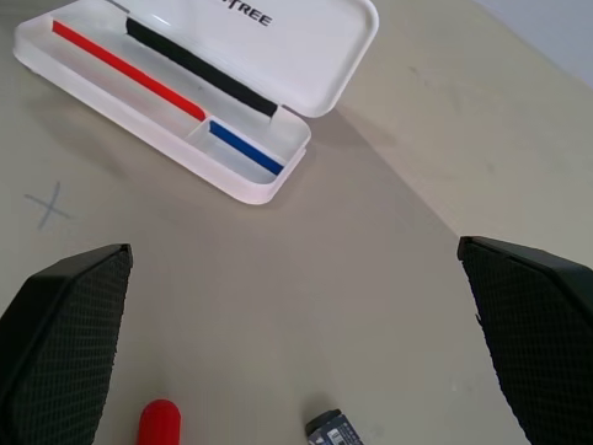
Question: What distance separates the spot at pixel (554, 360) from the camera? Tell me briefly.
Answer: Maybe 2.9 inches.

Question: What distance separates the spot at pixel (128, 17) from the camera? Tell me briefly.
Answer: Maybe 13.9 inches.

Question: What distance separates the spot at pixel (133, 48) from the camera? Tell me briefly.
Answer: Maybe 14.2 inches.

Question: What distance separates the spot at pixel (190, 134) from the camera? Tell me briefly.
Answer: Maybe 12.4 inches.

